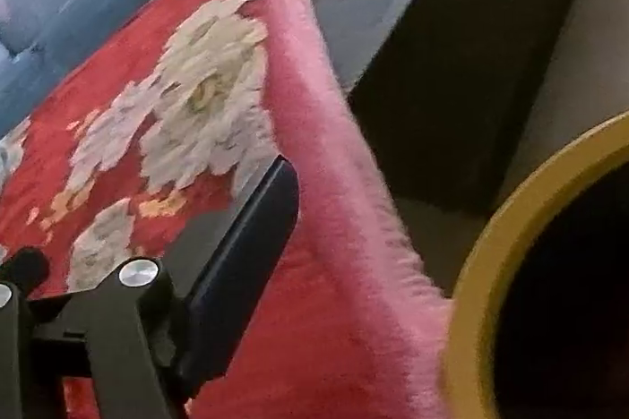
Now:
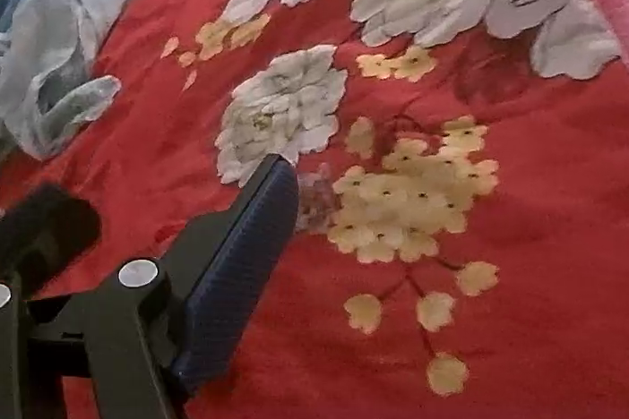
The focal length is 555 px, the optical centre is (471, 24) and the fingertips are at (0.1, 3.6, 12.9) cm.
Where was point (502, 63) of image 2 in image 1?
[218, 193]
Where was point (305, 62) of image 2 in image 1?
[114, 213]
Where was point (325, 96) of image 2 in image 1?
[124, 236]
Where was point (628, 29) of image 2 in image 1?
[306, 151]
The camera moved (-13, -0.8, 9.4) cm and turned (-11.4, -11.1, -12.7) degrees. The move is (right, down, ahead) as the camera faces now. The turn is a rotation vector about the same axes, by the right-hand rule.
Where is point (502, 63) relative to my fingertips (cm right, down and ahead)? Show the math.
Match in image 1: (218, 193)
Lens distortion: too large to triangulate
Depth ≈ 27.6 cm
Right of the camera = (x - centre x) · depth / focal length = (502 - 471) · 27.6 / 555 = 1.5 cm
Down from the camera = (y - centre y) · depth / focal length = (63 - 24) · 27.6 / 555 = 1.9 cm
From the fingertips = (right, down, depth) - fingertips = (1.5, 1.9, 27.6) - (0.1, 3.6, 12.9) = (1.4, -1.7, 14.7) cm
Would the fingertips close on that exact spot? no
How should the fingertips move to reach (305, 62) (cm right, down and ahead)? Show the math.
Match in image 1: (114, 213)
Lens distortion: too large to triangulate
Depth ≈ 34.3 cm
Right of the camera ≈ -10.6 cm
Down from the camera ≈ 2.4 cm
From the fingertips = (right, down, depth) - fingertips = (-10.6, 2.4, 34.3) - (0.1, 3.6, 12.9) = (-10.7, -1.2, 21.4) cm
Would the fingertips close on that exact spot? no
